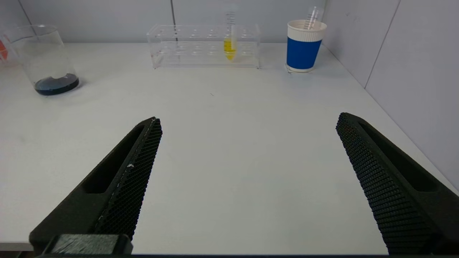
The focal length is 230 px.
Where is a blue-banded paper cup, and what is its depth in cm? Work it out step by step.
Location: (305, 38)
Opposite edges: (305, 72), (307, 29)
Size in the image = √((307 − 305)² + (72 − 29)²) = 43 px
Actual size ≈ 9.0 cm
Depth = focal length × actual size / size in the image = 230 × 9.0 / 43 = 48.1 cm
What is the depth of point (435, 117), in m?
0.29
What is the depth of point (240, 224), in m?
0.23
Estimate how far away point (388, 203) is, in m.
0.08
